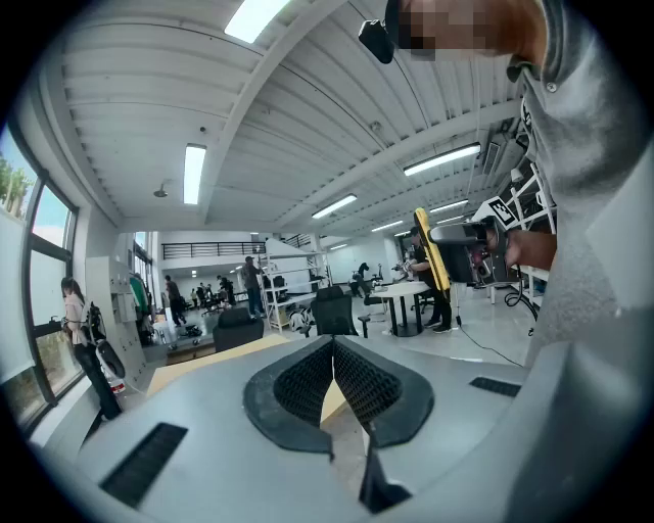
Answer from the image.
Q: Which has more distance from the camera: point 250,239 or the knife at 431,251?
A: point 250,239
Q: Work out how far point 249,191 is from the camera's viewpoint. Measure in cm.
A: approximately 238.7 cm
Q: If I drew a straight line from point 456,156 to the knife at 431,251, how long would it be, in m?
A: approximately 2.525 m
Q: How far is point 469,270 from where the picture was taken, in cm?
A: approximately 21.2 cm
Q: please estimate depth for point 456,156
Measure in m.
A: approximately 1.563 m
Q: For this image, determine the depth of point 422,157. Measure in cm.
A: approximately 215.0 cm
